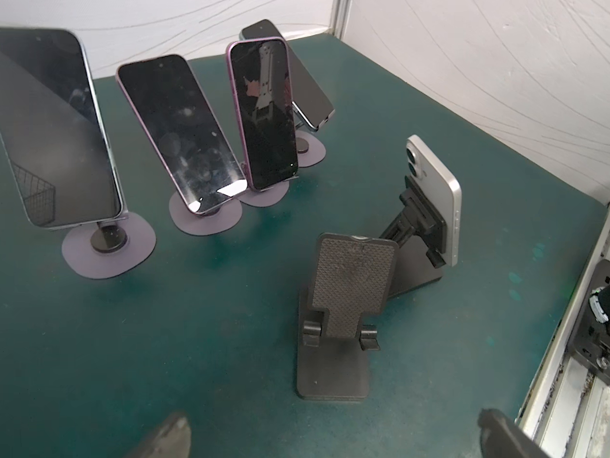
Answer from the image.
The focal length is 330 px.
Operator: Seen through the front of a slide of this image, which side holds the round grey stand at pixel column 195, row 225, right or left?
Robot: left
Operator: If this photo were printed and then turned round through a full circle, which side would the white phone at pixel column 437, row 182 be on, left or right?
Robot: right
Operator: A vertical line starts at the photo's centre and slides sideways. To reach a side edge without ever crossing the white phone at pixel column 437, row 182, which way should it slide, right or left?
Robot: left
